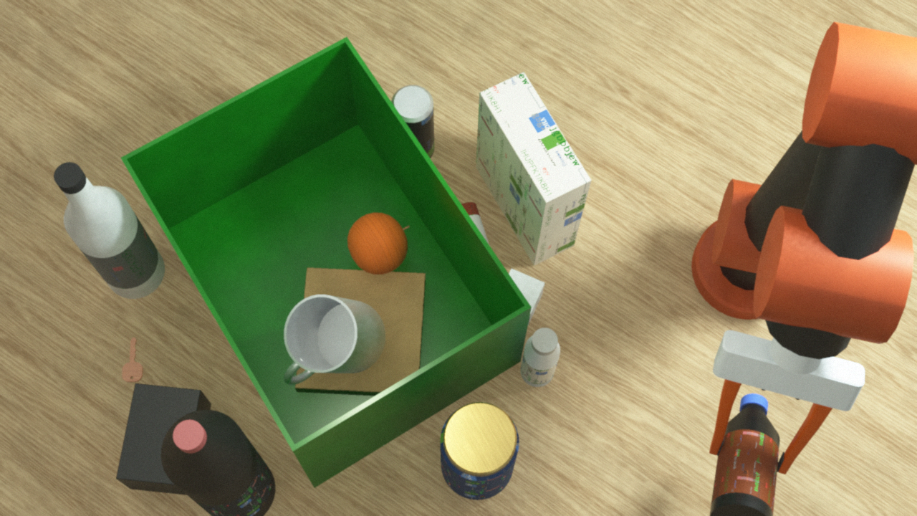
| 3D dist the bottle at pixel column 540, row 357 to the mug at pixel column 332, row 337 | 0.3 m |
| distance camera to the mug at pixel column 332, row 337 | 1.5 m |
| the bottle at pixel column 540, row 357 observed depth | 1.4 m |
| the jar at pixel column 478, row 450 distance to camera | 1.4 m |
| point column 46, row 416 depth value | 1.5 m |
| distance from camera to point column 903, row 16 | 1.7 m |
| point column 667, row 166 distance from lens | 1.6 m |
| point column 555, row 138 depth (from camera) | 1.4 m |
